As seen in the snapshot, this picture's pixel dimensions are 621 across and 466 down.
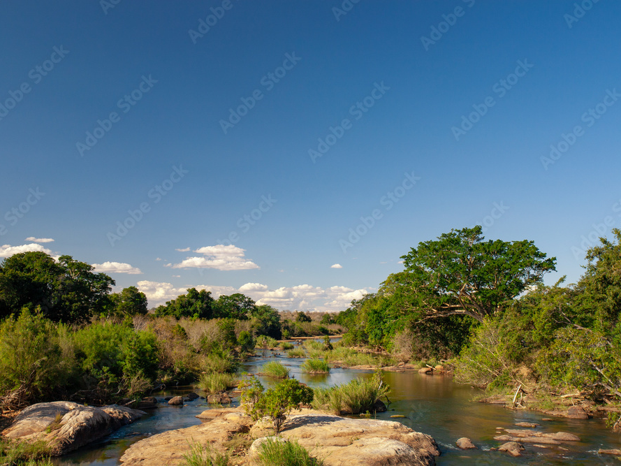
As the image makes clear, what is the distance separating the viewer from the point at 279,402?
14139 mm

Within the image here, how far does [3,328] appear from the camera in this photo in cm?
1881

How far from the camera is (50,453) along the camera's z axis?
13493 mm

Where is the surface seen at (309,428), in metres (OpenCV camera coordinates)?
(-0.05, 6.77, 14.16)

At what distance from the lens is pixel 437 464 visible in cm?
1310

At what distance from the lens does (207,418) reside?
61.7 feet

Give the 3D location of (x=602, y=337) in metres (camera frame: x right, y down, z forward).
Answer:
(10.83, 3.89, 15.46)

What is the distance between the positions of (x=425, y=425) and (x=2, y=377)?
18871 mm

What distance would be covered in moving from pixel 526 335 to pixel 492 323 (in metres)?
3.81

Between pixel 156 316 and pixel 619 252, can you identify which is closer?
pixel 619 252

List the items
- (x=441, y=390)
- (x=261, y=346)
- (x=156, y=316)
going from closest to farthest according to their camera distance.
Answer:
(x=441, y=390), (x=156, y=316), (x=261, y=346)

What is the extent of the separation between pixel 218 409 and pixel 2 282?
2279cm

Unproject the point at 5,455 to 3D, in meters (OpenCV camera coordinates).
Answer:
(-9.43, 6.89, 12.40)

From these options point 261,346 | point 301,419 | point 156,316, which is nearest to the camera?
point 301,419

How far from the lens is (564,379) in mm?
15864

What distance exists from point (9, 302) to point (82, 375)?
14875 mm

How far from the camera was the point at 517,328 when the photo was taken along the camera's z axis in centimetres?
2320

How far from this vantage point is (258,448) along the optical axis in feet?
39.7

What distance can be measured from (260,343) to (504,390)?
169ft

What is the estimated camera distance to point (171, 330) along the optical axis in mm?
38736

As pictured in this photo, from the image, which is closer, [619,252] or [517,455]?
[517,455]

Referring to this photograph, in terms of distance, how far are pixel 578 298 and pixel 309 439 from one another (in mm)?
16325

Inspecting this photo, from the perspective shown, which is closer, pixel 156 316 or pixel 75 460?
pixel 75 460
